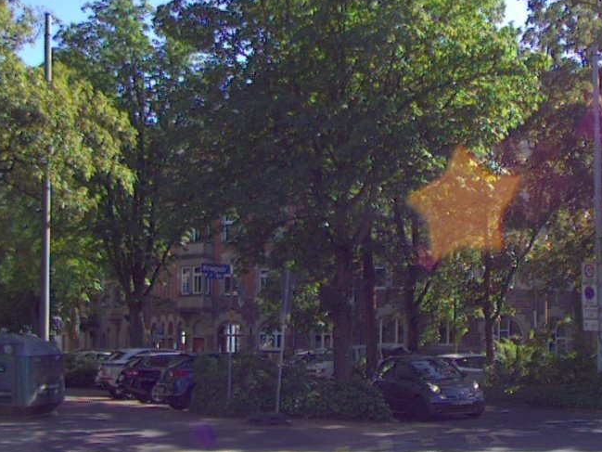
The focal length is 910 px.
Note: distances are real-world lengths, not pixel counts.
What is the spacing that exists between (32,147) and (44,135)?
390mm

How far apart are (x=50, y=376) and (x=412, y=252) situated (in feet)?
85.4

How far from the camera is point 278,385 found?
19.8 m

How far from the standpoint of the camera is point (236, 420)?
17.1m

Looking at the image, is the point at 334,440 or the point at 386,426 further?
the point at 386,426

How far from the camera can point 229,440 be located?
1540 centimetres

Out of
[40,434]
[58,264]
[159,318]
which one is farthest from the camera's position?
[159,318]

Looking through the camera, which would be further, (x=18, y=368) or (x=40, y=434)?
(x=18, y=368)

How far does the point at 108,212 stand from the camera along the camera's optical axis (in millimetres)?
36110

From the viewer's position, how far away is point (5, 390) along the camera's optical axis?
1784 centimetres

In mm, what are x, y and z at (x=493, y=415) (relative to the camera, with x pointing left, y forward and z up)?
(-4315, 20067, -4068)

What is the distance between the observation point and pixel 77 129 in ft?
86.4

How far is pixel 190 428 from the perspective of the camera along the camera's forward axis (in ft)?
53.0

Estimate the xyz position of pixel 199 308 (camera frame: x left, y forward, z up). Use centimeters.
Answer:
(689, 6241, -547)

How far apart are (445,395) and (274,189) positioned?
21.3 feet

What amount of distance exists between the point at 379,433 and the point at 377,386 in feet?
17.3

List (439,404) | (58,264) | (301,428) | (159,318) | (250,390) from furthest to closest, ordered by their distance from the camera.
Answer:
1. (159,318)
2. (58,264)
3. (439,404)
4. (250,390)
5. (301,428)

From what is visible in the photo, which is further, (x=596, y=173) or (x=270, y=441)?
(x=596, y=173)

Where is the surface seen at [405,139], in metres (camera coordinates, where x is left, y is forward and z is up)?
(-1.93, 16.92, 1.48)

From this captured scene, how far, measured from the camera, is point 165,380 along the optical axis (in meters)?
21.9

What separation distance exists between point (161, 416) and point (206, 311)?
149ft

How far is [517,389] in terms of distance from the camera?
27547mm

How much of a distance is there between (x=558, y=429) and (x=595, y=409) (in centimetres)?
553
